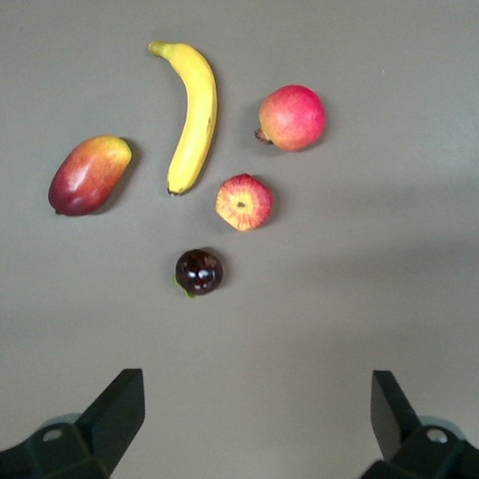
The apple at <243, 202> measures 2.6 inches across.
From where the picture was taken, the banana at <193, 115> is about 18.4 inches away.
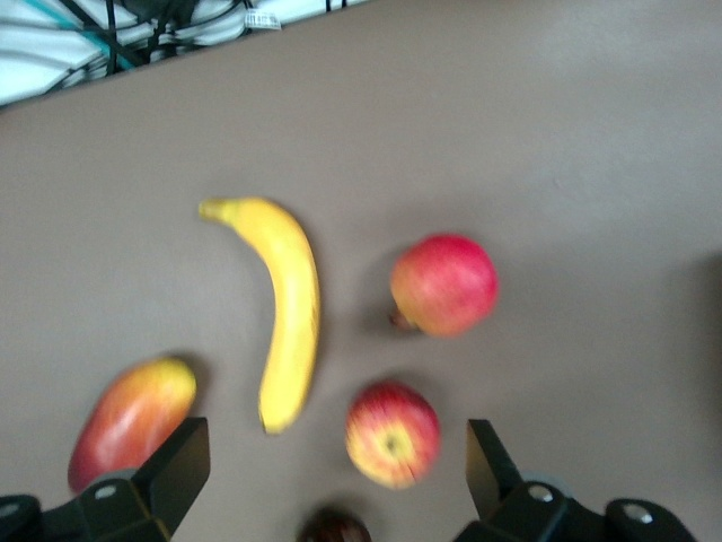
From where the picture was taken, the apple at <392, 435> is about 12.1 inches away.
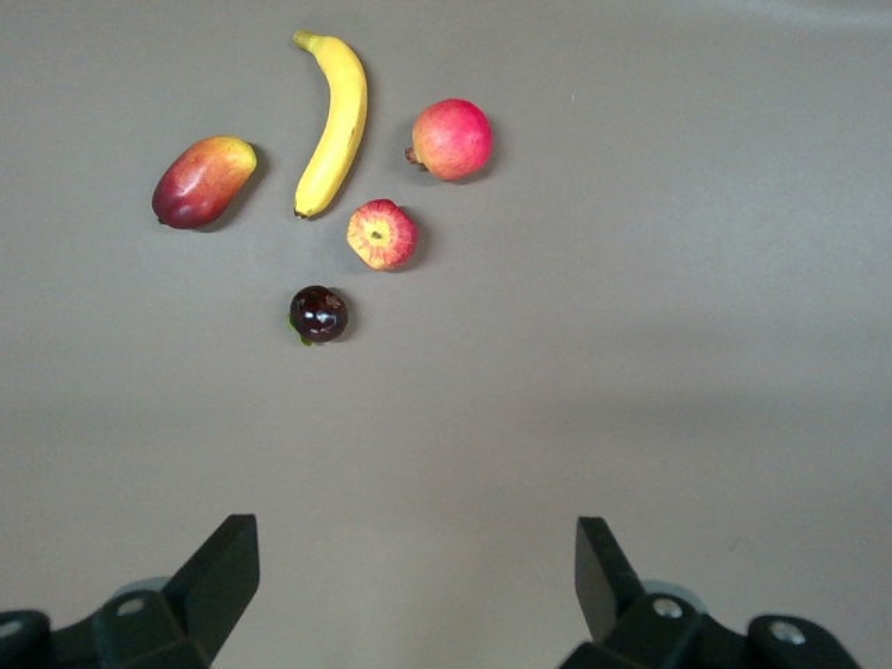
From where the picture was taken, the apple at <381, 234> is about 20.8 inches away.
